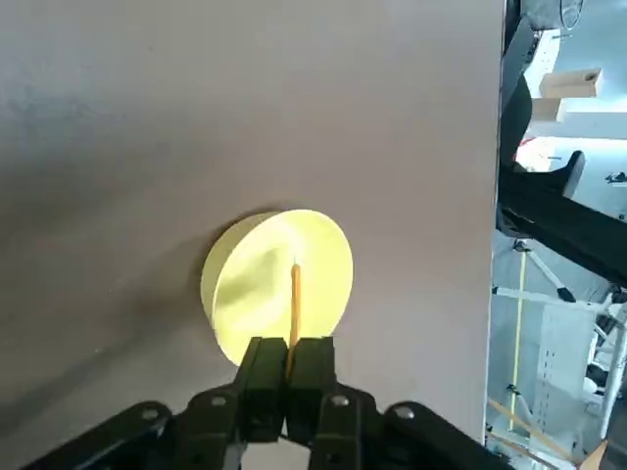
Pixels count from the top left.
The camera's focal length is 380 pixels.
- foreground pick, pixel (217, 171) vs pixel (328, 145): Pixel (217, 171).
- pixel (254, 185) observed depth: 27.9cm.
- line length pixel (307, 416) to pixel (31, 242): 17.8cm.
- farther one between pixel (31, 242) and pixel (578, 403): Pixel (578, 403).
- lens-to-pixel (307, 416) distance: 11.6cm.
